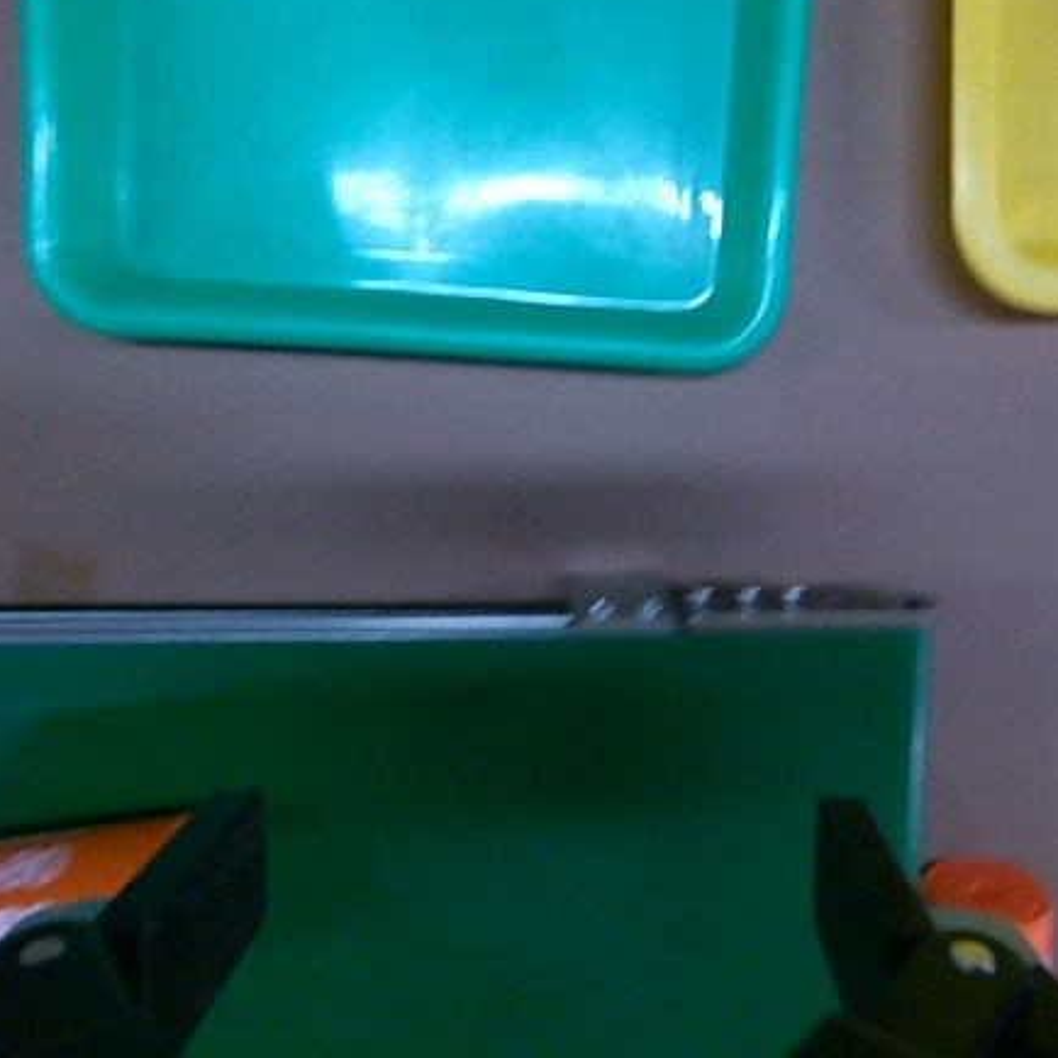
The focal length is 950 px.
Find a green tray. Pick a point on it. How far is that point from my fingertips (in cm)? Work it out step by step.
Where the fingertips would meet: at (548, 820), depth ~ 16.4 cm
Green tray: at (413, 120), depth ~ 32.8 cm
Ahead = object depth - fingertip depth = 32.8 - 16.4 = 16.4 cm
Right of the fingertips ~ -5.8 cm
Down from the fingertips ~ -18.4 cm
Distance = sqrt(ahead**2 + right**2 + down**2) = sqrt(16.4**2 + (-5.8)**2 + (-18.4)**2) = 25.3 cm
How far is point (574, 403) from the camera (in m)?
0.343
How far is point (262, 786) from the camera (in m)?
0.286
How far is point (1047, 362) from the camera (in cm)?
34.6
